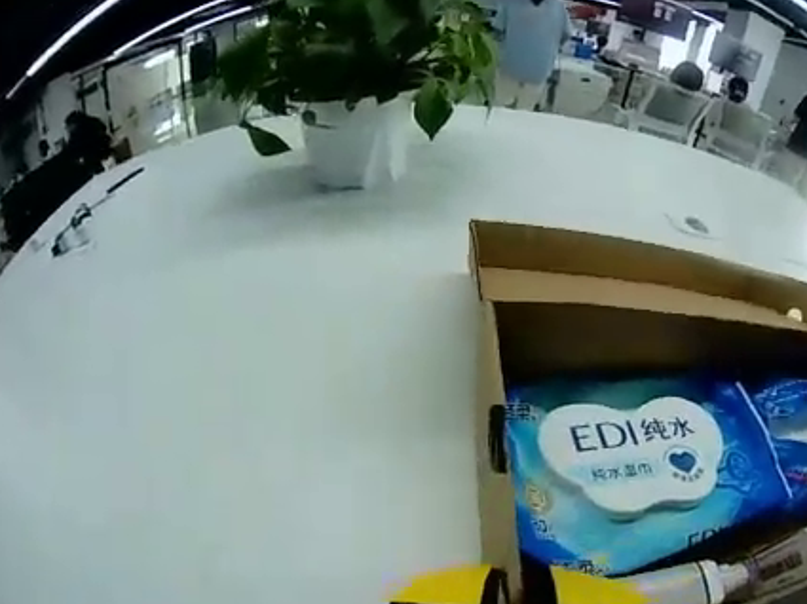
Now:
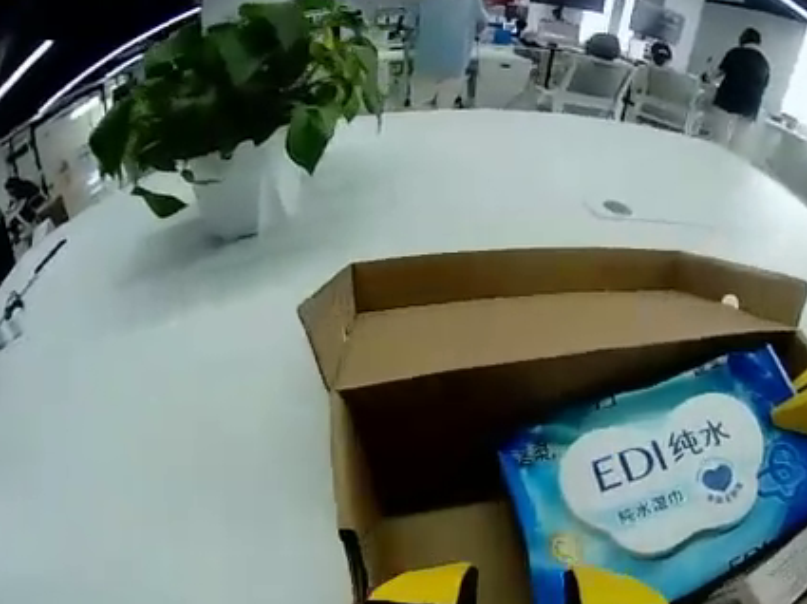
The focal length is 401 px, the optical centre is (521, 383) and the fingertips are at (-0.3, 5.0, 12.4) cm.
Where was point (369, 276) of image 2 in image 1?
[489, 234]
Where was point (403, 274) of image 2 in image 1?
[521, 238]
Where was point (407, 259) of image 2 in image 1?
[526, 226]
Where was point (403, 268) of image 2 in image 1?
[521, 233]
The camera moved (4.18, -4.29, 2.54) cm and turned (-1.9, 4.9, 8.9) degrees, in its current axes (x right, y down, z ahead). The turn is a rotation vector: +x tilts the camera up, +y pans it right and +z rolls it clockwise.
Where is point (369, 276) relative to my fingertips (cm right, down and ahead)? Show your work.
In image 1: (489, 234)
Lens distortion: too large to triangulate
Depth by eye ≈ 27.9 cm
Right of the camera ≈ -11.5 cm
Down from the camera ≈ -8.1 cm
From the fingertips = (right, down, depth) - fingertips = (-11.5, -8.1, 27.9) - (-0.3, 5.0, 12.4) = (-11.2, -13.1, 15.5) cm
Would closing now pinch that exact spot? no
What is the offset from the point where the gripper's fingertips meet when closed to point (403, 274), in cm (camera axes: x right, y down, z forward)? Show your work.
In image 1: (521, 238)
Lens distortion: too large to triangulate
Depth by eye ≈ 28.8 cm
Right of the camera ≈ -9.0 cm
Down from the camera ≈ -8.3 cm
From the fingertips = (right, down, depth) - fingertips = (-9.0, -8.3, 28.8) - (-0.3, 5.0, 12.4) = (-8.7, -13.3, 16.4) cm
Would closing now pinch that exact spot? no
